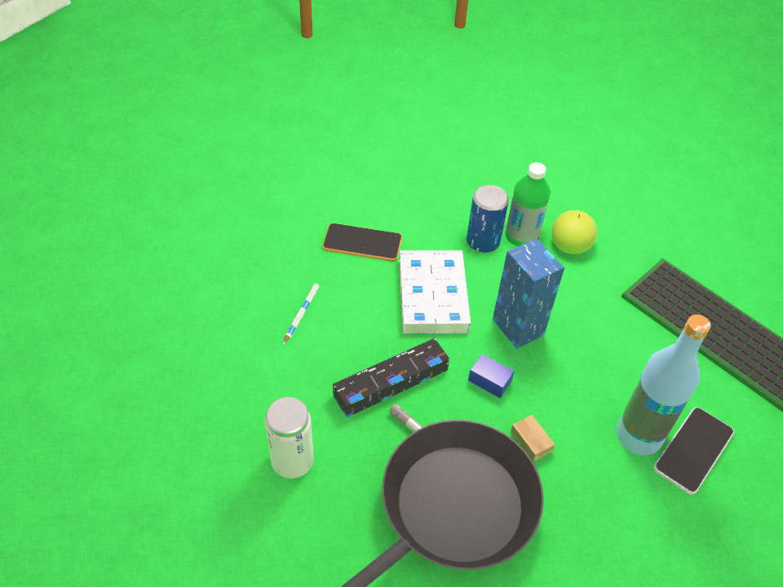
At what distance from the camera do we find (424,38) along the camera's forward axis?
2029 mm

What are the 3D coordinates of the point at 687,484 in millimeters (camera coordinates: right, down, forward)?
(461, 297, 1293)

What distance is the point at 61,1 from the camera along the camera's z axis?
2.031 m

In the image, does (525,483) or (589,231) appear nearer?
(525,483)

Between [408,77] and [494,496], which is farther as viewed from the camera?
[408,77]

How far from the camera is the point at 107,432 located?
52.09 inches

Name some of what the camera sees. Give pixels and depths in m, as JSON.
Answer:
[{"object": "battery", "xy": [404, 418], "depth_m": 1.338}, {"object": "bottle", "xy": [663, 390], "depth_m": 1.194}]

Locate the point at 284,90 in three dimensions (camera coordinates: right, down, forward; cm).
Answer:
(-24.3, -45.8, 188.2)

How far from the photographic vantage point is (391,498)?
124.4 cm

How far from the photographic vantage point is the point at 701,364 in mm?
1448

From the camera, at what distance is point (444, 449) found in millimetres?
1321

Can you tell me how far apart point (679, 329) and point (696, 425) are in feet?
0.625

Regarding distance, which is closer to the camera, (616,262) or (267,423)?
(267,423)

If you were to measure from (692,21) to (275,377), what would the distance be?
4.793 feet

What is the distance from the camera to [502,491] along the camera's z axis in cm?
127.9

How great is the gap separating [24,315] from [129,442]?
337 mm

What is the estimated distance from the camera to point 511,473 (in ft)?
4.245

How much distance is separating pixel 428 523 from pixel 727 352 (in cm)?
61.4
